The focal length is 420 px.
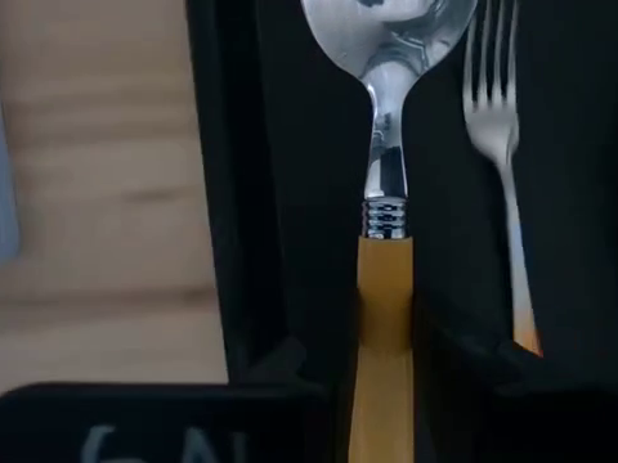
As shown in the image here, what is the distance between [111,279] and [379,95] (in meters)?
0.13

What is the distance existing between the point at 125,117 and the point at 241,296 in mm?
84

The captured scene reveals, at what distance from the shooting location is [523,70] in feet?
0.55

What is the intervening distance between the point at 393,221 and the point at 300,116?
0.273ft

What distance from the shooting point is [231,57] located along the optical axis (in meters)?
0.16

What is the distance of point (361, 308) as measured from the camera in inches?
4.20

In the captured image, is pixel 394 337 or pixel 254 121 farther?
pixel 254 121

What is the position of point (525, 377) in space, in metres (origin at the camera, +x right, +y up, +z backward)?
(0.032, -0.022, -0.058)

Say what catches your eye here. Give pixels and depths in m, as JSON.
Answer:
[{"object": "spoon", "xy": [384, 193], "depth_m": 0.103}]

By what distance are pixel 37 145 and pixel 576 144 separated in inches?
8.59

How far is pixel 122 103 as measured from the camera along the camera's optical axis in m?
0.17

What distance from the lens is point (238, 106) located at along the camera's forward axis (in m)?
0.16

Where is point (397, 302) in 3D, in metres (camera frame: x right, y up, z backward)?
(0.022, -0.018, -0.103)

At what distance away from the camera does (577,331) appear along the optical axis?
0.17 metres

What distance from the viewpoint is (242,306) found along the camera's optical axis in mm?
157

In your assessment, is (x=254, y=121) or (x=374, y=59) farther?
(x=254, y=121)

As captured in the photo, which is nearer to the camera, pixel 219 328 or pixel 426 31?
pixel 426 31

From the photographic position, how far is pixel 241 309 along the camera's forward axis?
15.6 centimetres
